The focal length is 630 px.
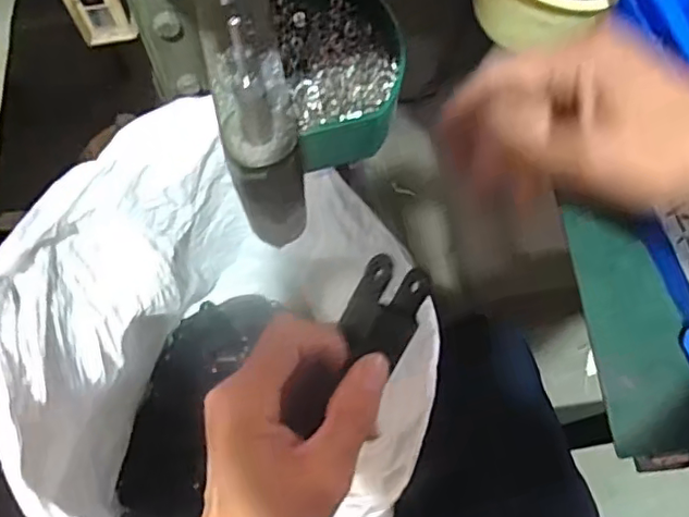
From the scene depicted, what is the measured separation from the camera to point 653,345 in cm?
46.8

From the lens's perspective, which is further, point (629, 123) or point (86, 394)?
point (86, 394)

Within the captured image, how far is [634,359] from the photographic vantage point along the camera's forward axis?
465 mm

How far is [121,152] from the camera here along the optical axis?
0.491 m

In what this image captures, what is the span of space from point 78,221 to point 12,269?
8.0 cm

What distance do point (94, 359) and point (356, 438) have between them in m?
0.335

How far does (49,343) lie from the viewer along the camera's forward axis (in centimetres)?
46.2

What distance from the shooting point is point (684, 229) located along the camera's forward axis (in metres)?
0.447

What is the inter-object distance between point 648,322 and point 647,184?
0.255 metres

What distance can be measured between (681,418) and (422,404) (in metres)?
0.194

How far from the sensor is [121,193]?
19.63 inches

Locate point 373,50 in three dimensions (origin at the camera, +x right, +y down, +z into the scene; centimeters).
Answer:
(2.1, -14.6, 45.1)

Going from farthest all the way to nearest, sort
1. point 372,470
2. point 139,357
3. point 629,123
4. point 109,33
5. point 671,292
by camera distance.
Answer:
point 139,357, point 109,33, point 671,292, point 372,470, point 629,123

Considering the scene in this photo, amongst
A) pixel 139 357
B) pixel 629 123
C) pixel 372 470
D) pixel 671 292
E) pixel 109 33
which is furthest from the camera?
pixel 139 357

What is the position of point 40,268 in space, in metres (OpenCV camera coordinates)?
(-0.221, 0.008, 0.460)

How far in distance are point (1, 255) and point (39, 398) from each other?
0.336 ft

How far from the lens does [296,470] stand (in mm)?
264

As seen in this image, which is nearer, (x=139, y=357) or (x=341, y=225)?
(x=341, y=225)

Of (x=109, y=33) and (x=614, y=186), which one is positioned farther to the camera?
(x=109, y=33)

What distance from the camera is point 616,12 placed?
17.21 inches

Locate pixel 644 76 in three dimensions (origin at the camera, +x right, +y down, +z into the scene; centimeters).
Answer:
(11.7, -7.0, 24.8)

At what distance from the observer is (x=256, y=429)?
0.866 ft

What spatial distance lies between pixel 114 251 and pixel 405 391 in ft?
0.898
